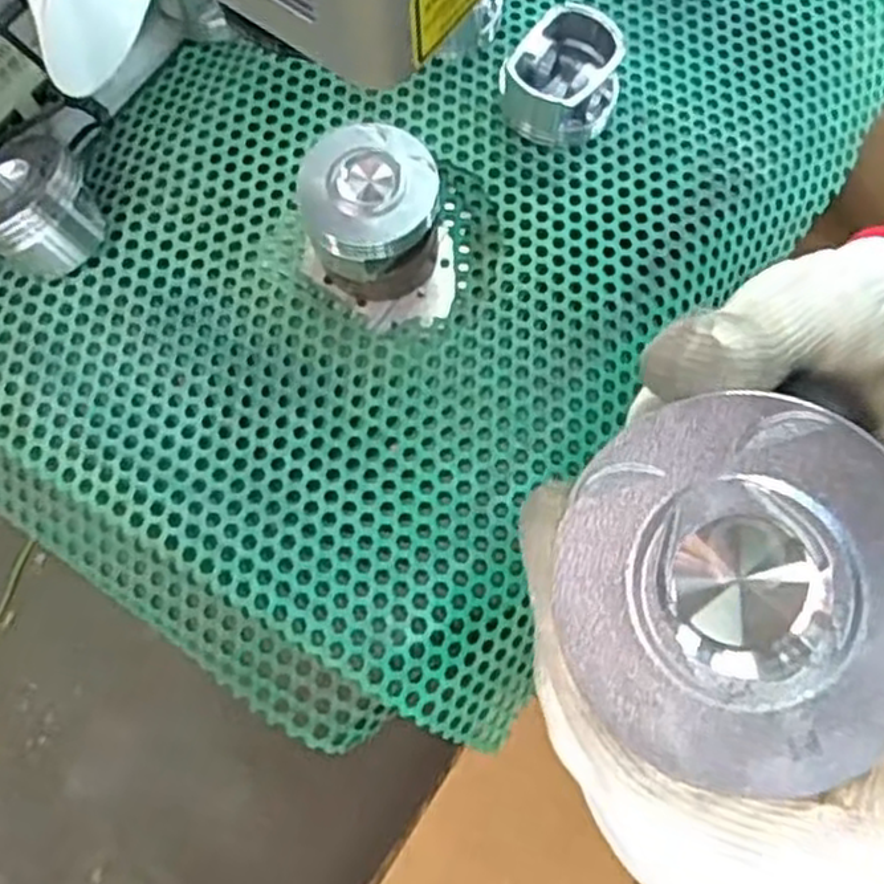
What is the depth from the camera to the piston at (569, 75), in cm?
58.8
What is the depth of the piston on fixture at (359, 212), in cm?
52.5
